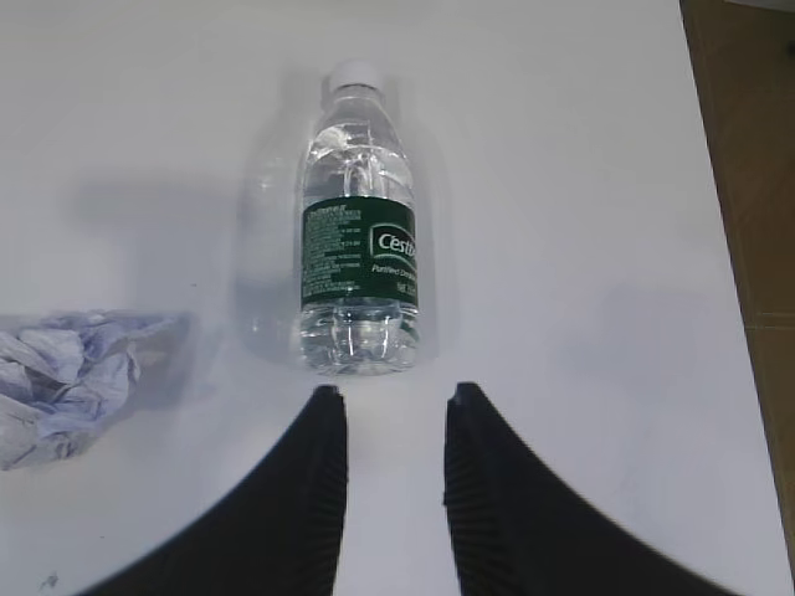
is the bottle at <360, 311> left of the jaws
Yes
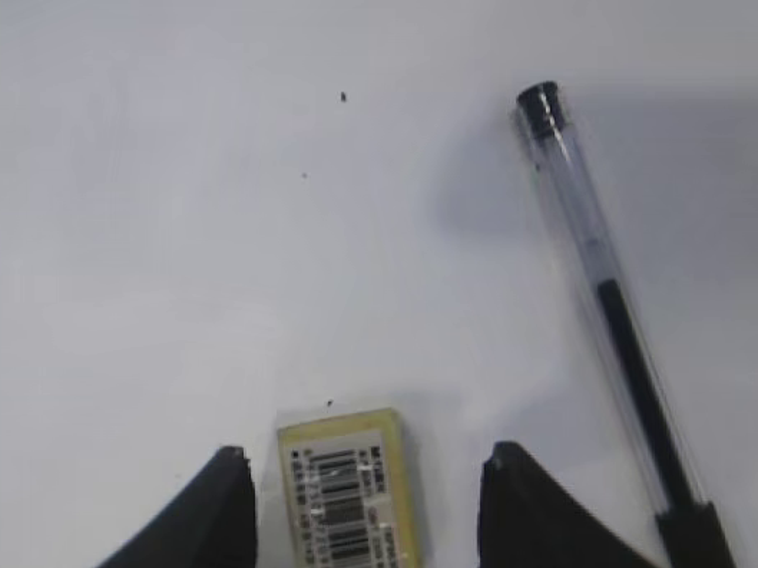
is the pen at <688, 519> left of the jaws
No
